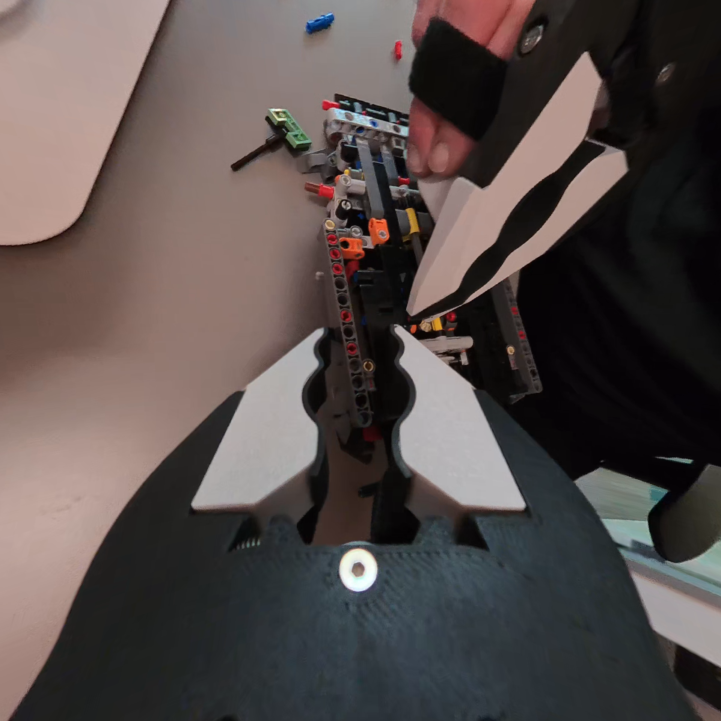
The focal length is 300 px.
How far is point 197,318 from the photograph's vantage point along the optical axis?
16.1 centimetres

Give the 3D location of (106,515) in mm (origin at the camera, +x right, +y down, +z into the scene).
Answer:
(-115, 70, 138)

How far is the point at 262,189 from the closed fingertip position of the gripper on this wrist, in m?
0.110

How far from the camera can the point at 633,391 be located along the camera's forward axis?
298 millimetres

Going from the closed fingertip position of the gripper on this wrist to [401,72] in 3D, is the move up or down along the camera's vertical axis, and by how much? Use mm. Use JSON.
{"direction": "up", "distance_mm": 212}

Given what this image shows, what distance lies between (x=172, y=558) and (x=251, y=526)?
0.046 feet

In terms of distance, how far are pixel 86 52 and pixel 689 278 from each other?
0.403 meters

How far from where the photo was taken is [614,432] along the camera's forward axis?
1.150ft

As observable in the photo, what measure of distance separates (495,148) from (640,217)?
0.250 metres

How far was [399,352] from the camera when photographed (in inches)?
4.45

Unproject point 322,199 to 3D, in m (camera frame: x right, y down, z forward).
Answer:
(-0.025, -0.106, 0.199)

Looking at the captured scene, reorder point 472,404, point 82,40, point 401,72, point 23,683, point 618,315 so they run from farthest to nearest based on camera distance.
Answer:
point 618,315, point 401,72, point 82,40, point 23,683, point 472,404

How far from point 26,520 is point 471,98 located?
239mm

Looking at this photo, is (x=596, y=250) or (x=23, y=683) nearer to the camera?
(x=23, y=683)

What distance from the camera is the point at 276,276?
182 mm

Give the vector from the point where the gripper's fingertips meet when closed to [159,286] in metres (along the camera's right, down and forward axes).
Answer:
(-0.103, -0.022, 0.002)

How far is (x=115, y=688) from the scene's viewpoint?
0.038 m

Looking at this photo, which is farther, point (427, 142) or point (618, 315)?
point (618, 315)

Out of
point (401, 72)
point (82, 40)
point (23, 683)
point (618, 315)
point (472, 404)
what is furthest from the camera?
point (618, 315)

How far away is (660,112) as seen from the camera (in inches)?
4.20

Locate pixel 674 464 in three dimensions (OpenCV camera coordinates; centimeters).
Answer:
(45.1, 14.9, 43.4)

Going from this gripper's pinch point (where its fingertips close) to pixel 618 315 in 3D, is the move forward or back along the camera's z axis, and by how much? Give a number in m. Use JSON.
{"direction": "forward", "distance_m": 0.123}

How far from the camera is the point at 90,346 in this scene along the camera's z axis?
0.459ft

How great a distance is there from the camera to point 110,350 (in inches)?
5.63

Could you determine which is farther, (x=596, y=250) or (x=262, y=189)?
(x=596, y=250)

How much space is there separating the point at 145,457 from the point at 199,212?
5.13 inches

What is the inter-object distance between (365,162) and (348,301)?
0.091 m
